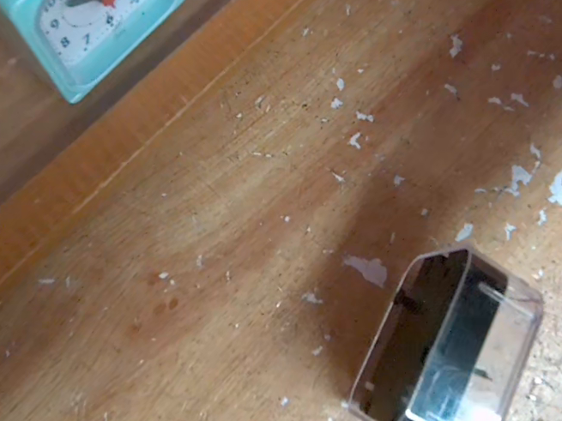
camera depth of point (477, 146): 9.7 inches
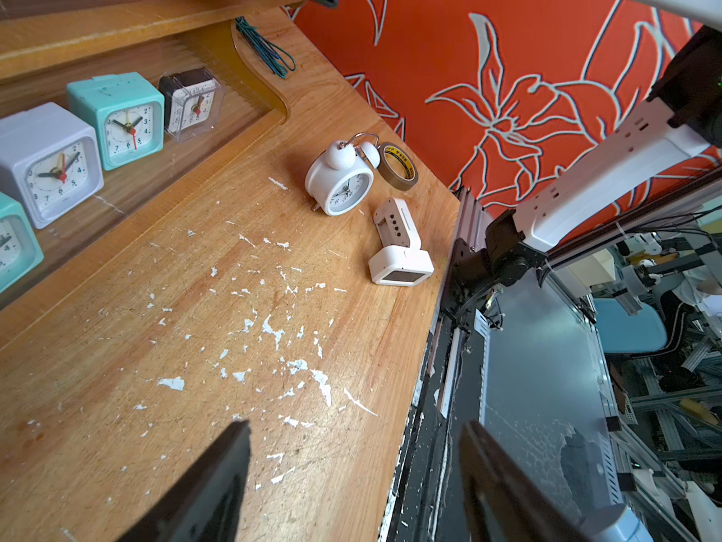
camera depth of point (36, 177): 7.4 inches
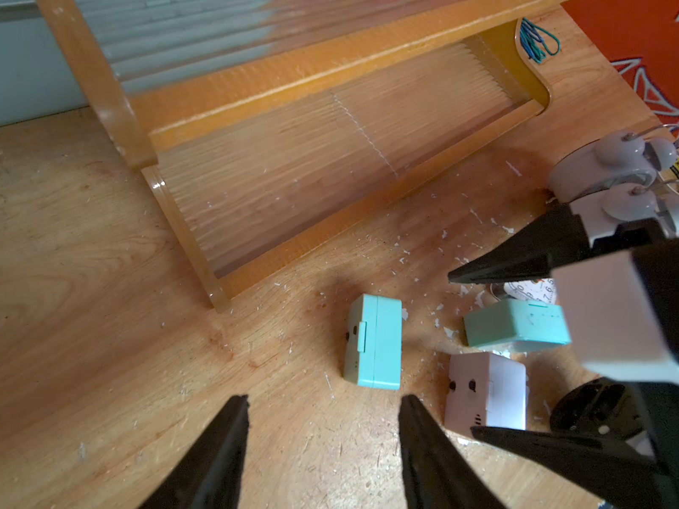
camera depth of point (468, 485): 2.7 inches
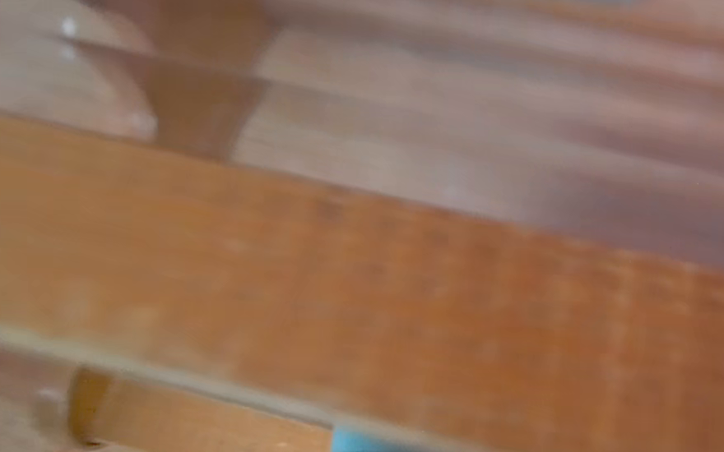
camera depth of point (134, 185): 2.4 inches
